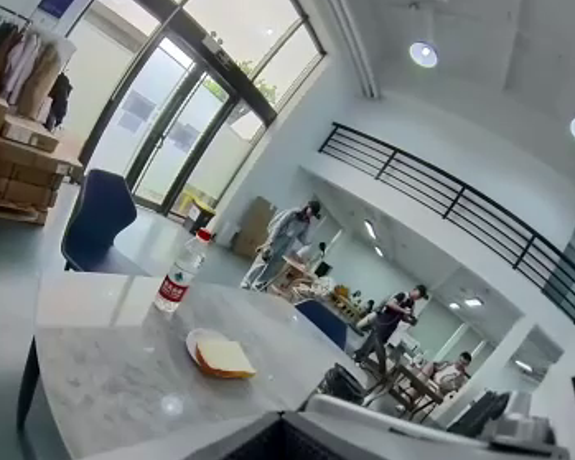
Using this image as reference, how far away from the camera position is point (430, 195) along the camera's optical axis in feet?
14.466

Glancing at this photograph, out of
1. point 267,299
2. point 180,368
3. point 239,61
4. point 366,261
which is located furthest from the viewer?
point 366,261

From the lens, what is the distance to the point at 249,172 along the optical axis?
186.33 inches

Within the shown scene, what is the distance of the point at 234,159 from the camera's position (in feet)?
15.653

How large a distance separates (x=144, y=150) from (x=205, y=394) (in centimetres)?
401.2

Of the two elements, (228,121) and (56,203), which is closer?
(56,203)

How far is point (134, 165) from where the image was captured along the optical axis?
3.475 metres

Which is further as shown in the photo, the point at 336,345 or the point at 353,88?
the point at 353,88

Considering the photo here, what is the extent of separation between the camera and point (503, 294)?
3.359 metres

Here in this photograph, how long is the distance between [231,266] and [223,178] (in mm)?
1750

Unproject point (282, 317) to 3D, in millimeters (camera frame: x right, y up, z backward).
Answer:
(-20, -374, -1021)

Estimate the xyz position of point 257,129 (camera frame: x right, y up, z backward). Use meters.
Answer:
(-0.557, 1.969, -4.844)

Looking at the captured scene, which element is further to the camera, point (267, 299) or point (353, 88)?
point (353, 88)

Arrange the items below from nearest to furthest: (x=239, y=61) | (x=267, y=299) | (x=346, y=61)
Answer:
(x=267, y=299) → (x=239, y=61) → (x=346, y=61)

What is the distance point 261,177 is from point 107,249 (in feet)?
13.010

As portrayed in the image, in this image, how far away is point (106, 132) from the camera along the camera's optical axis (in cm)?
298.2

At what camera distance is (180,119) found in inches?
146.29

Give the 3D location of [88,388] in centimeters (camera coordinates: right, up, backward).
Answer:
(-29.0, -21.2, -24.6)

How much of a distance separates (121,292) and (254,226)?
4.720 metres

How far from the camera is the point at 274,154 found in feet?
16.178

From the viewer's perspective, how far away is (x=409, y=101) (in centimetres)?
507.5

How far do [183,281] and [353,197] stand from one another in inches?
195.85

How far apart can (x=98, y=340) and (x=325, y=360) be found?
0.790 m
